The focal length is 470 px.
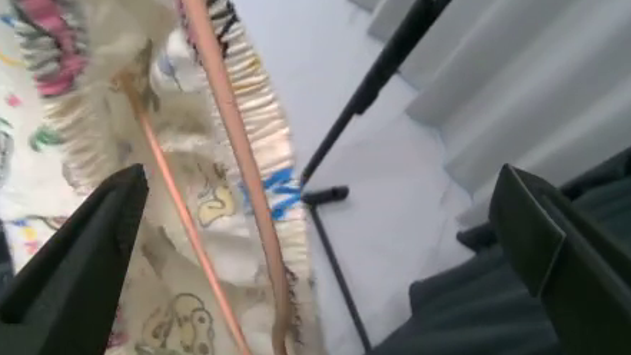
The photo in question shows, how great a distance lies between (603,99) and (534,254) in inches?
46.46

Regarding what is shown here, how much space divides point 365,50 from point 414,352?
1.299 m

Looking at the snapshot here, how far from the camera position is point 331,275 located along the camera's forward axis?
4.110 ft

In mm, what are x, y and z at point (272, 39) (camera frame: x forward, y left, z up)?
(1570, 147, 465)

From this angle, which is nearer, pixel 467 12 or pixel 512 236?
pixel 512 236

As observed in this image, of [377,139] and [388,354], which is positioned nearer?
[388,354]

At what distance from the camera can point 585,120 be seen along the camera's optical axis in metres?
1.182

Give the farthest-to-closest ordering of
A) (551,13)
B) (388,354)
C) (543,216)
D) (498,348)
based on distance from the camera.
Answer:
(551,13) → (388,354) → (498,348) → (543,216)

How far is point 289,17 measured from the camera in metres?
1.644

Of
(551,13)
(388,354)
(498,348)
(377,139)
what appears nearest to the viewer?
(498,348)

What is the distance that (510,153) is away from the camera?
139.1 centimetres

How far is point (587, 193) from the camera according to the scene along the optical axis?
63.8 cm

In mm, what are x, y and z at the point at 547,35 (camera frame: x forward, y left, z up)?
(1256, -605, 372)

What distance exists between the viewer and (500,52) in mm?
1368

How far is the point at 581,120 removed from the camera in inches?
47.15

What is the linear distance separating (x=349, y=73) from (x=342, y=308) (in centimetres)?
82.0

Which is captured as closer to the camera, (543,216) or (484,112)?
(543,216)

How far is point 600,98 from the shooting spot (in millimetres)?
1151

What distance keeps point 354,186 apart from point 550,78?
599mm

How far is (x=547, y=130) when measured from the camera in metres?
1.286

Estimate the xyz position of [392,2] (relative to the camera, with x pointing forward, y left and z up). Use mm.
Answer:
(1651, -267, 611)

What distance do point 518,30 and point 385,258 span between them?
2.383 ft

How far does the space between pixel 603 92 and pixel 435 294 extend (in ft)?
2.309
